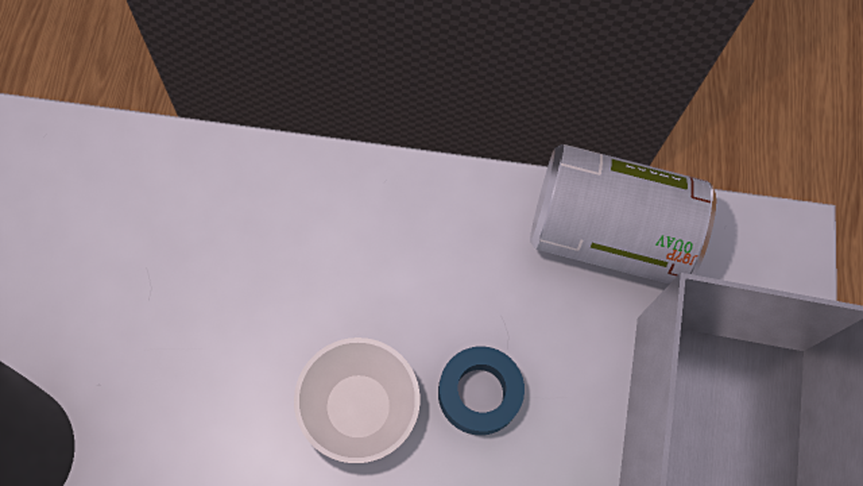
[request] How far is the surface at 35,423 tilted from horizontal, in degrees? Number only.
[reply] 89
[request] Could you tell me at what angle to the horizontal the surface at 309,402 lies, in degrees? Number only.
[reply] 59
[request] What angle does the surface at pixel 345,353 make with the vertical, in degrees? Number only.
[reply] 30
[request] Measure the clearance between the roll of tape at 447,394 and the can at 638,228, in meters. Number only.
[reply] 0.074
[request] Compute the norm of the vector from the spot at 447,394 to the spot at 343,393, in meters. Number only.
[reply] 0.070
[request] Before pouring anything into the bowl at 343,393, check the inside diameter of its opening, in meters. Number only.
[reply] 0.074
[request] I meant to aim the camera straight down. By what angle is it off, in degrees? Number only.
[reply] 19
